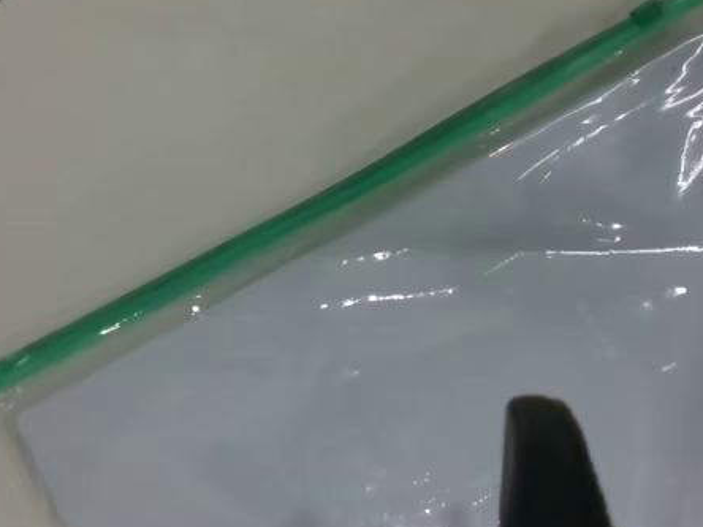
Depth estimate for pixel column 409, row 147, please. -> 37.8 cm or so.
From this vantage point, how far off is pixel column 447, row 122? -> The camera is 38.0 cm from pixel column 447, row 122.
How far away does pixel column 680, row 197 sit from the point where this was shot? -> 36.6 cm.
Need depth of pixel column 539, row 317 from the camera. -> 36.4 cm or so.
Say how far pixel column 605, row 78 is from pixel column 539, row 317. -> Approximately 10.0 cm.
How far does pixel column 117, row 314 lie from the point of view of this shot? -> Estimated at 36.8 cm.
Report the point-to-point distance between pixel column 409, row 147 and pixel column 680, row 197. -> Approximately 10.4 cm.
